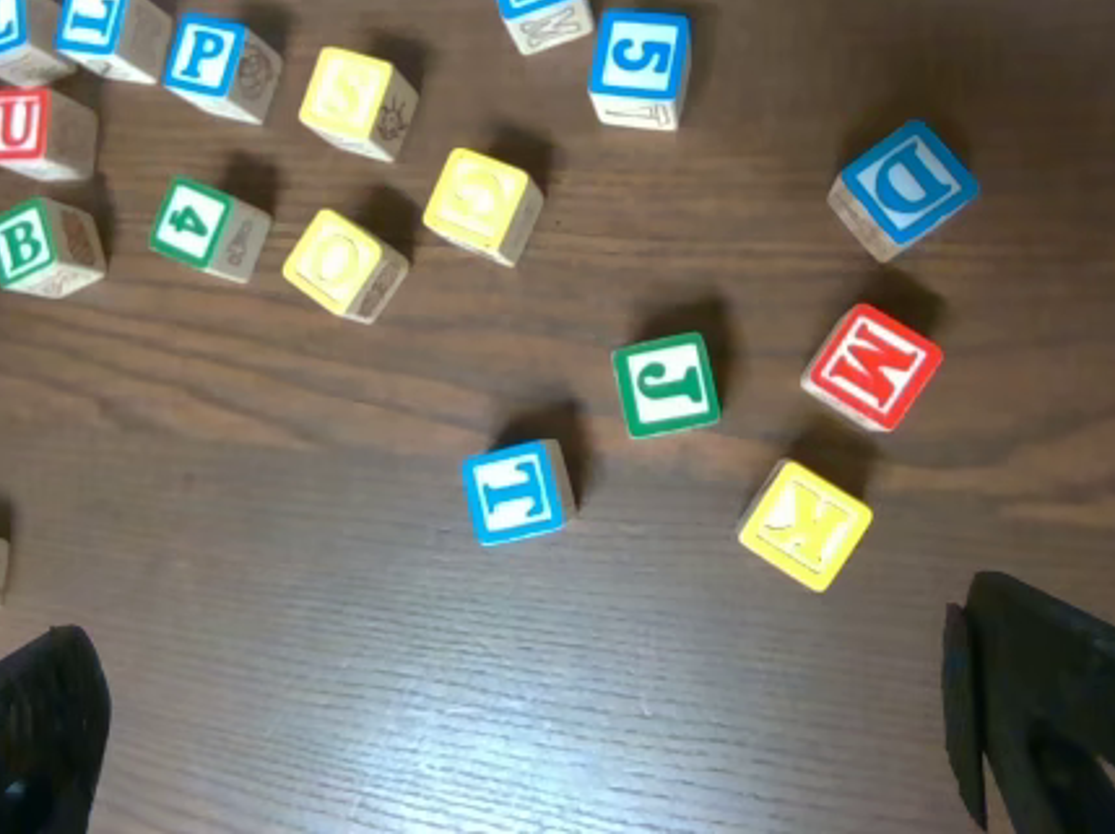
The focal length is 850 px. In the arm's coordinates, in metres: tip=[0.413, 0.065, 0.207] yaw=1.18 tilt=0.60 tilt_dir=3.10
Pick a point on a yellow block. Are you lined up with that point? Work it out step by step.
Yellow block: pixel (807, 523)
Going straight down, the gripper lands at: (641, 536)
Error right in the picture ≈ 0.053 m
Error up in the picture ≈ 0.008 m
Picture right, in the arm's axes = (cos(yaw), sin(yaw)) = (cos(1.18), sin(1.18)) = (0.381, 0.925)
Picture up, in the arm's axes = (-sin(yaw), cos(yaw)) = (-0.925, 0.381)
Move = error right × picture right + error up × picture up = 0.053 × (0.381, 0.925) + 0.008 × (-0.925, 0.381) = (0.013, 0.052) m
Goal = tip + move = (0.413, 0.065) + (0.013, 0.052) = (0.426, 0.117) m
Length of the move = √(0.013² + 0.052²) = 0.054 m
Lined up (within 0.02 m)? 0.054 ≥ 0.02, so no
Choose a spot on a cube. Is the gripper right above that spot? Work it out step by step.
Cube: pixel (344, 266)
Going straight down, the gripper lands at: (641, 536)
Error right in the picture ≈ -0.102 m
Error up in the picture ≈ 0.096 m
Picture right, in the arm's axes = (cos(yaw), sin(yaw)) = (cos(1.18), sin(1.18)) = (0.381, 0.925)
Picture up, in the arm's axes = (-sin(yaw), cos(yaw)) = (-0.925, 0.381)
Move = error right × picture right + error up × picture up = -0.102 × (0.381, 0.925) + 0.096 × (-0.925, 0.381) = (-0.128, -0.058) m
Goal = tip + move = (0.413, 0.065) + (-0.128, -0.058) = (0.285, 0.007) m
Length of the move = √((-0.128)² + (-0.058)²) = 0.141 m
Lined up (within 0.02 m)? 0.141 ≥ 0.02, so no
